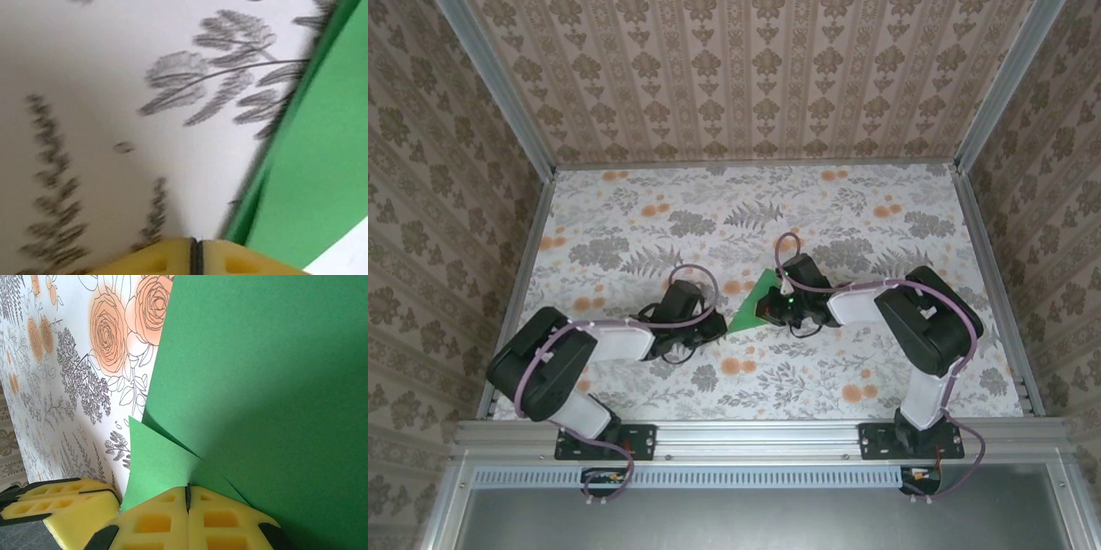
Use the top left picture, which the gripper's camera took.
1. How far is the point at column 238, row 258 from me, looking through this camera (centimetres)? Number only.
8.4
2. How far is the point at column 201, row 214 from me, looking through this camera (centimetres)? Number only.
9.9
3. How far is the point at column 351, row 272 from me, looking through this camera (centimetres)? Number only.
13.7
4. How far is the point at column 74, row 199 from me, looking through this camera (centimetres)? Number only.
8.2
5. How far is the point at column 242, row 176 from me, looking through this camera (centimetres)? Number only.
10.5
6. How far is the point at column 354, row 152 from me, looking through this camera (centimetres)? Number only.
12.6
